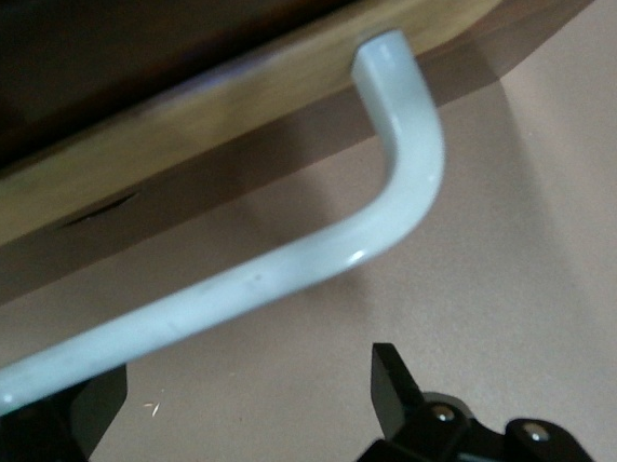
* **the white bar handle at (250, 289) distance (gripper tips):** 10.6 cm
